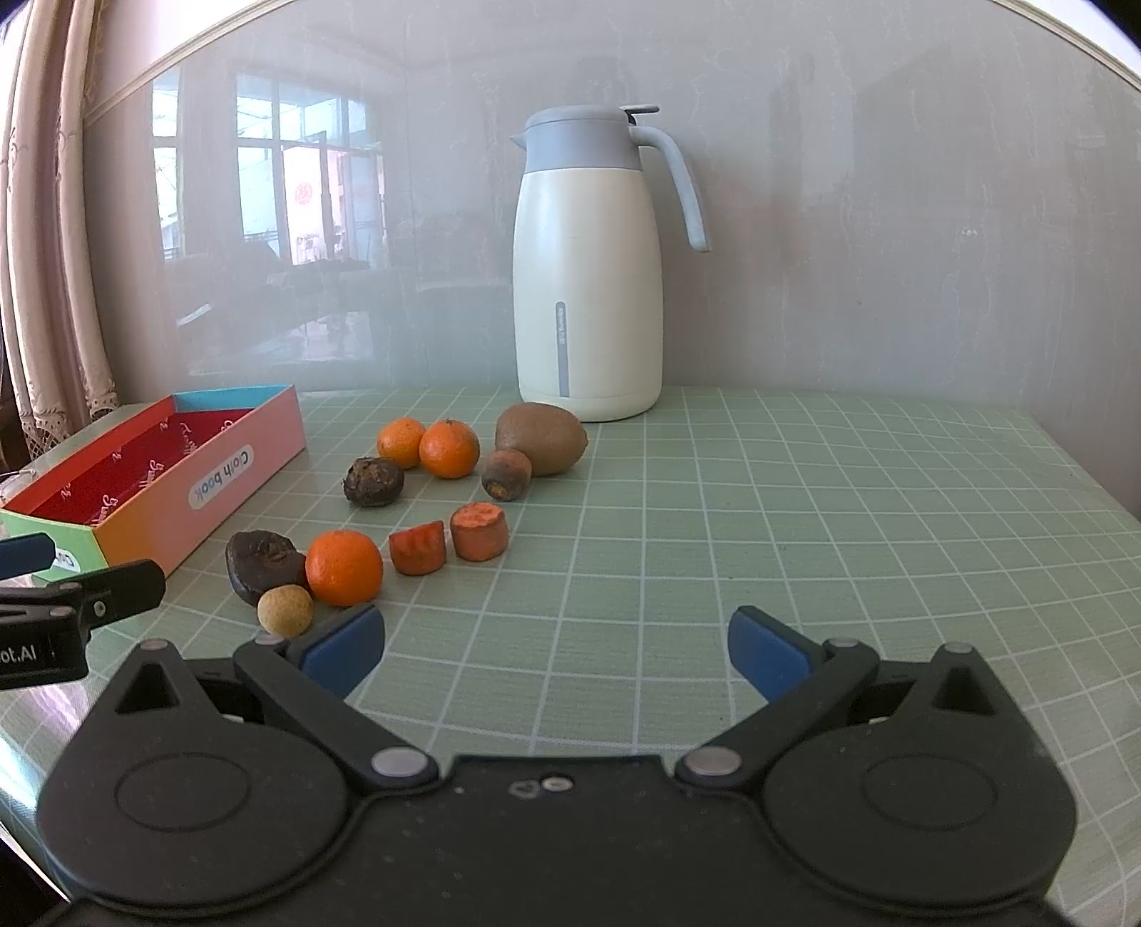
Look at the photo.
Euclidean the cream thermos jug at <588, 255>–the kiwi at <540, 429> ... 15.1 centimetres
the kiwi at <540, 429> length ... 5.9 centimetres
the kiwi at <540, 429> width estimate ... 4.1 centimetres
